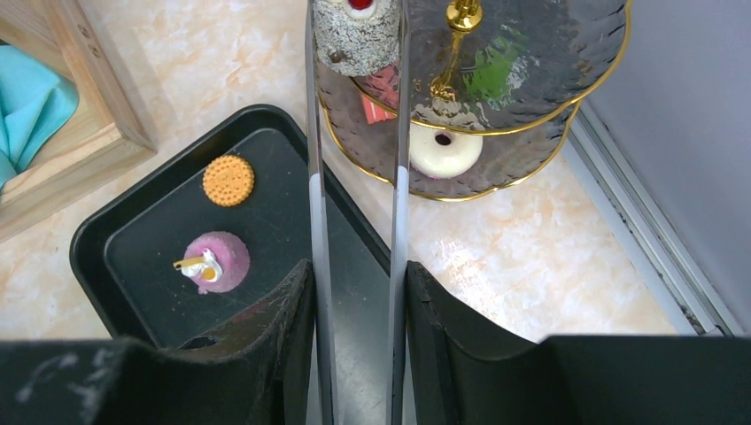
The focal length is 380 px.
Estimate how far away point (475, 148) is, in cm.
33.1
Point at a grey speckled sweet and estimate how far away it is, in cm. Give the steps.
Location: (358, 42)
Edges: (316, 38), (398, 38)
Apparent size = 398 − 316 = 82 px
True size ≈ 3.7 cm
Distance from the camera = focal length × true size ÷ apparent size = 380 × 3.7 ÷ 82 = 17.1 cm
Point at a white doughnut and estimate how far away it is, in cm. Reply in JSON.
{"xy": [442, 159], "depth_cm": 33.1}
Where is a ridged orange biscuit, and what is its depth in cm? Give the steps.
Location: (228, 174)
Edges: (228, 155), (228, 206)
Apparent size = 206 − 155 = 51 px
True size ≈ 4.9 cm
Distance from the camera = focal length × true size ÷ apparent size = 380 × 4.9 ÷ 51 = 36.5 cm
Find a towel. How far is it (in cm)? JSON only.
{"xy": [37, 93], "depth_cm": 36.5}
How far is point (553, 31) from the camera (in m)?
0.246
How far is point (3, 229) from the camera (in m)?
0.352
